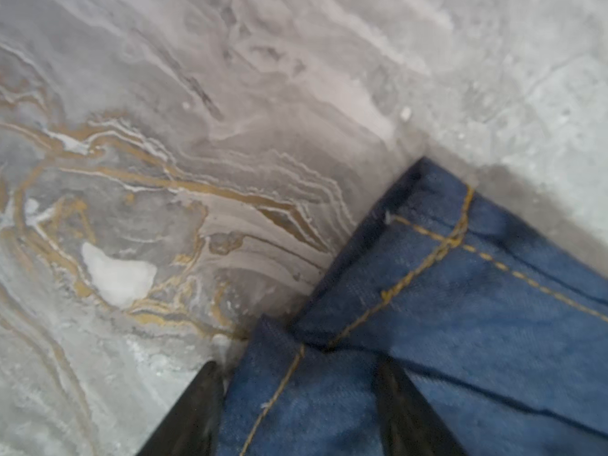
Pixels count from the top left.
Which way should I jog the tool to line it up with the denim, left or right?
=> Right
